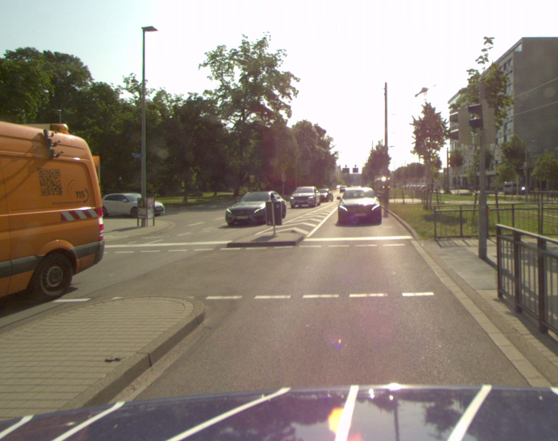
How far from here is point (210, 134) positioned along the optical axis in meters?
43.4

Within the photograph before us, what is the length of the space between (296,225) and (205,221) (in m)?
6.45

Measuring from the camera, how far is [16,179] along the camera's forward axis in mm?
6034

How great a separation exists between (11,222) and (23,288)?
0.92 m

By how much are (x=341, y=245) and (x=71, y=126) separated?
74.0 meters

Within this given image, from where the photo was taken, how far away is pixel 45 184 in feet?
21.3

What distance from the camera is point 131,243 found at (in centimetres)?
1443

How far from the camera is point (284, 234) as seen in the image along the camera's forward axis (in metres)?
14.2

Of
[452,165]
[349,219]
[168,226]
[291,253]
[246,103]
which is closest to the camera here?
[291,253]

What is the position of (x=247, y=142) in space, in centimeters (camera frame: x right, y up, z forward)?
(-321, 943, 4807)

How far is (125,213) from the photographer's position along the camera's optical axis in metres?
27.0

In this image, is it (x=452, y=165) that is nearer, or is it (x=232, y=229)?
(x=232, y=229)

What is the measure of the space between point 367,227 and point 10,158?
11.3 metres

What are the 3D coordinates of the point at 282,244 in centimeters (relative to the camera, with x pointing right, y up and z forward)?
(23, -63, 1093)

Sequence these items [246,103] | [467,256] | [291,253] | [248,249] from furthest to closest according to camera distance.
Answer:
[246,103], [248,249], [291,253], [467,256]

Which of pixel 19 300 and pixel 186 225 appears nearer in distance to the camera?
pixel 19 300

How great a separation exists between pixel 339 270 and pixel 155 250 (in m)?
6.51

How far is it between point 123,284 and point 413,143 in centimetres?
1735

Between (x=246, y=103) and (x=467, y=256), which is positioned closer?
(x=467, y=256)

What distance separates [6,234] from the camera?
583cm

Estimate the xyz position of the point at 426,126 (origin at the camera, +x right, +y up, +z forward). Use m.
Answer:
(8.19, 5.14, 20.00)

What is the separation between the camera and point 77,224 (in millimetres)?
7035

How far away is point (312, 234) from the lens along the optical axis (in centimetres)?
1377
